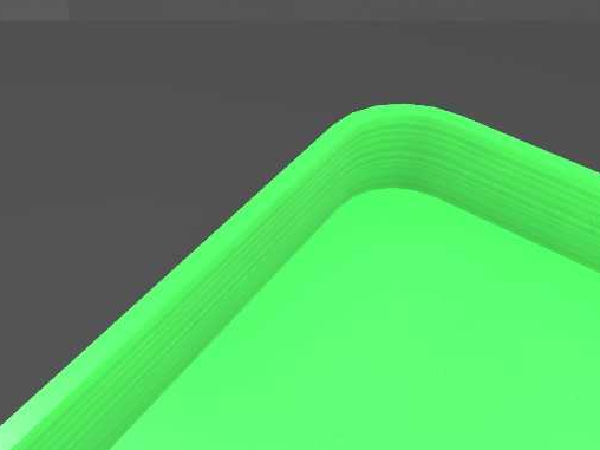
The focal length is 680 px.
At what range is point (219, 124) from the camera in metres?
0.313

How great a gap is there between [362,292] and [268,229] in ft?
0.142

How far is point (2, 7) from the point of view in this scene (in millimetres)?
1874

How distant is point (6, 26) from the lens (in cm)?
36.3

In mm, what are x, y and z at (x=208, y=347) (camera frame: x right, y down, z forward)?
(-30, 41, 224)

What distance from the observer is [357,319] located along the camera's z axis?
9.22 inches

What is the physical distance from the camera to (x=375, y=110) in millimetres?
256

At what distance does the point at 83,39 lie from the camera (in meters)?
0.357

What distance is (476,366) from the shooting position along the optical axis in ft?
0.728

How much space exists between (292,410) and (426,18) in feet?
1.623

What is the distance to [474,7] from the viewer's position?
2.024 feet

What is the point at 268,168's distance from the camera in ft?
0.961

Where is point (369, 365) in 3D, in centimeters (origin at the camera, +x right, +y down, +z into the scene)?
(2.3, 4.6, 22.1)

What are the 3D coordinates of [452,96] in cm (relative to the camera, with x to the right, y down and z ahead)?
(7.7, -6.4, 33.6)
